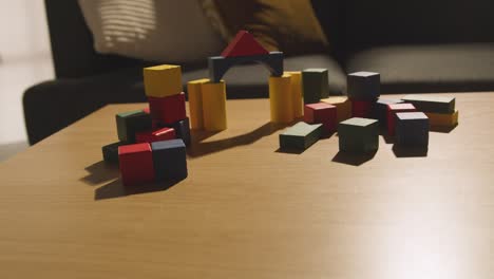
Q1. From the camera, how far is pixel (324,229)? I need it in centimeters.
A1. 54.8 centimeters

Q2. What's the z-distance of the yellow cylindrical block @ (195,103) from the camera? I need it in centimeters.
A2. 79.5 centimeters

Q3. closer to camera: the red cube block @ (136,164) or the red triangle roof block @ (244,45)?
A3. the red cube block

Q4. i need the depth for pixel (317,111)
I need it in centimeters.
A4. 75.1 centimeters

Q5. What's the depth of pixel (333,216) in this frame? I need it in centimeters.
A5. 56.5 centimeters

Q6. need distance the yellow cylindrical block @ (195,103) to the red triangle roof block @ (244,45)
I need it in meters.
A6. 0.073 meters

